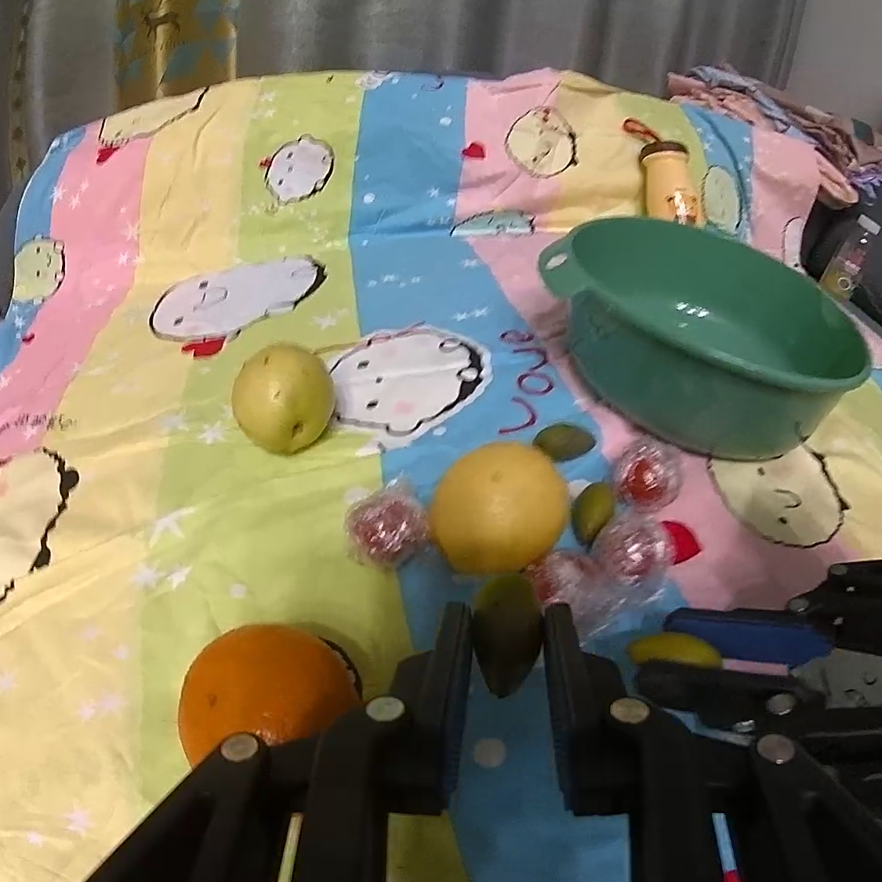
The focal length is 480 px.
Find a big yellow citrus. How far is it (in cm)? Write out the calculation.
Location: (499, 506)
Edges: (438, 544), (558, 472)
Size in pixels = sqrt((558 - 438)^2 + (544 - 472)^2) = 140 px
Actual size: about 5.4 cm
Depth = focal length * actual size / size in pixels = 480 * 5.4 / 140 = 18.5 cm
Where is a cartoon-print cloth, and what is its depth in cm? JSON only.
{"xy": [128, 340], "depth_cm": 28.9}
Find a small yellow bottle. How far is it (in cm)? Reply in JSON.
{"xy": [665, 160], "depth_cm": 45.9}
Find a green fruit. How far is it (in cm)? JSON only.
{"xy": [508, 627], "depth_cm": 11.5}
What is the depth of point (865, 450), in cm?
28.5
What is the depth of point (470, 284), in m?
0.375
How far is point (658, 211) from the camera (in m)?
0.489
